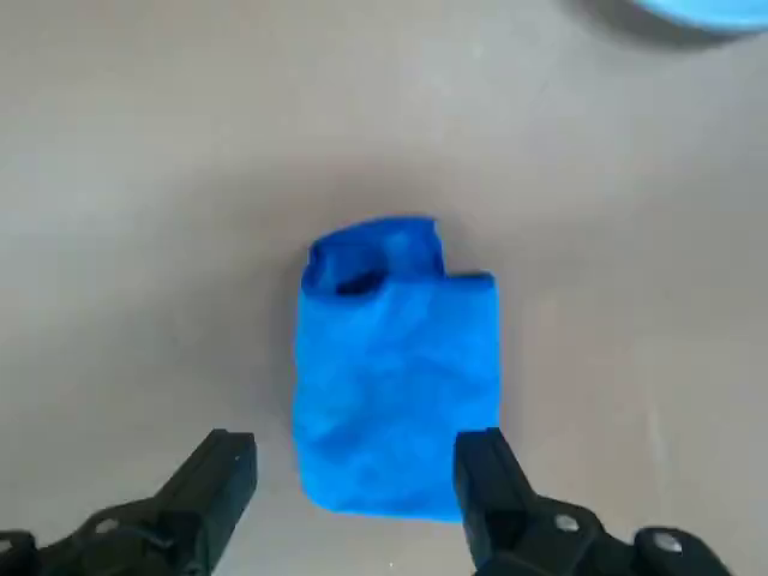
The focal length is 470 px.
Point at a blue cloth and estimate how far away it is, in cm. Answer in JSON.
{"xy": [399, 336], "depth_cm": 22.7}
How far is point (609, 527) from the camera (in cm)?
31.7
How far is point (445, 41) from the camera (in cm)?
21.7
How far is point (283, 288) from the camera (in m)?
0.255
